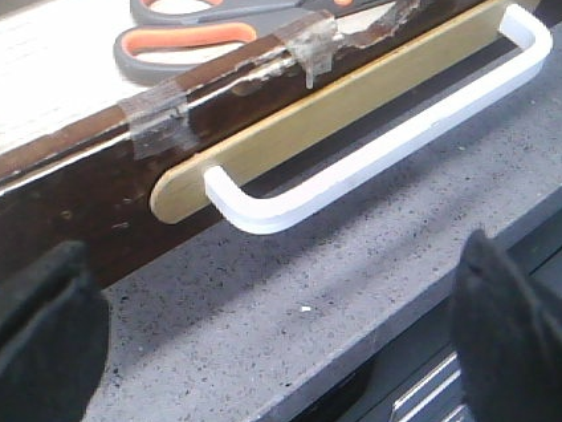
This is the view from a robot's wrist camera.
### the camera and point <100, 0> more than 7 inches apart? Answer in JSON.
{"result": true}

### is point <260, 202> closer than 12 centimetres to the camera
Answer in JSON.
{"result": false}

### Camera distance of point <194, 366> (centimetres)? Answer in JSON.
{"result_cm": 34.2}

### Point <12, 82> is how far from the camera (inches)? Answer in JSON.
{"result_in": 11.6}

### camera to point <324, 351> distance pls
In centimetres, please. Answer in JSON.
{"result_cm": 34.4}

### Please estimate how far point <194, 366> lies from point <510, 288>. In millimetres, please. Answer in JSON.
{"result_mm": 266}

